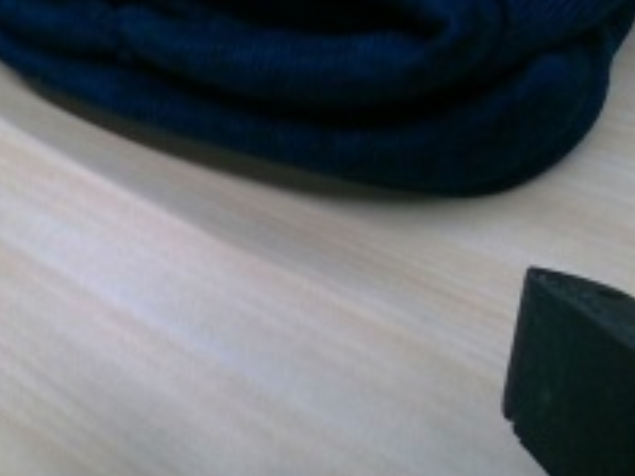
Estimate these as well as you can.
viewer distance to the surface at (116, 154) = 0.188 m
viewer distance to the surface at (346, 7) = 0.155 m
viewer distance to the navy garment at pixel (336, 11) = 0.156 m
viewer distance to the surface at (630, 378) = 0.080 m
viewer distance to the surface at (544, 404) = 0.094 m
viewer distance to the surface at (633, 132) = 0.195 m
